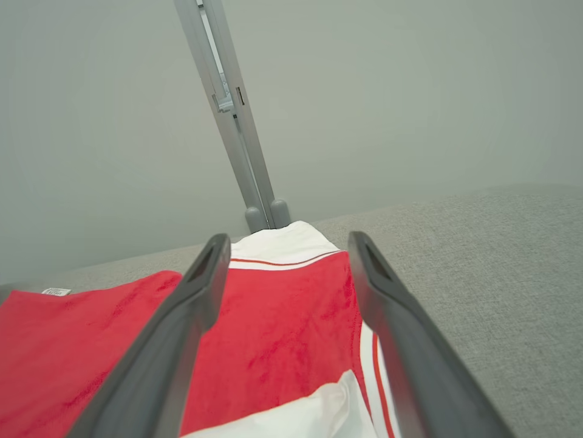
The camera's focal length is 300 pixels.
Tell me how far into the scene the spot at (245, 184) sits, measured from the camera.
(1) 66.1 centimetres (2) 47.2 centimetres
=> 1
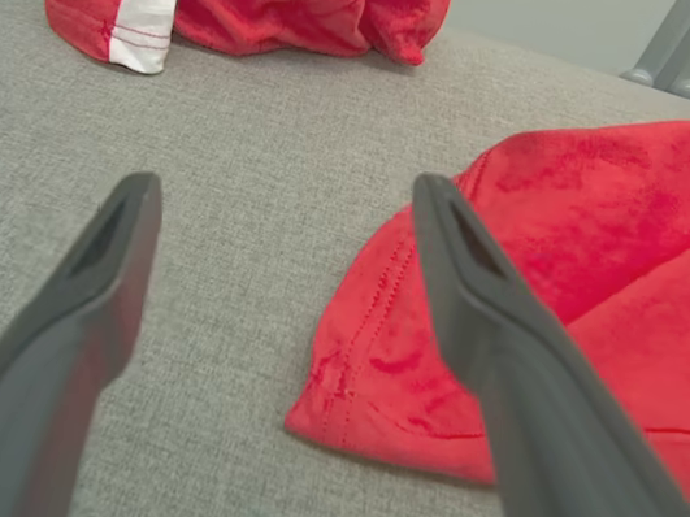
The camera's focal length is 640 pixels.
Tell me how far into the scene the spot at (163, 413) sits, measured from the camera.
(1) 2.2 centimetres (2) 17.3 centimetres (3) 4.3 centimetres (4) 8.6 centimetres
=> 2
